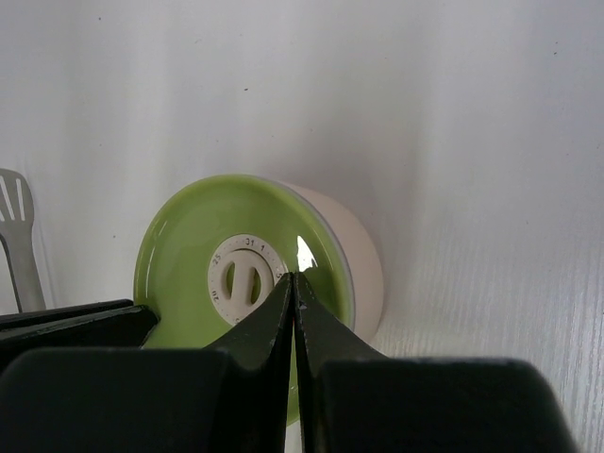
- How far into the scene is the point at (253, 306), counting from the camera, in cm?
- About 16 centimeters.
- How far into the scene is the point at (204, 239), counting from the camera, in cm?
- About 17 centimeters.
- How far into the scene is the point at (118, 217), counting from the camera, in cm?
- About 30 centimeters.
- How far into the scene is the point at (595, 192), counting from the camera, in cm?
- About 16 centimeters.
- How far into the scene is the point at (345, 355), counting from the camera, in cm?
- About 7 centimeters.
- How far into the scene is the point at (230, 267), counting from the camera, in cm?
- About 17 centimeters.
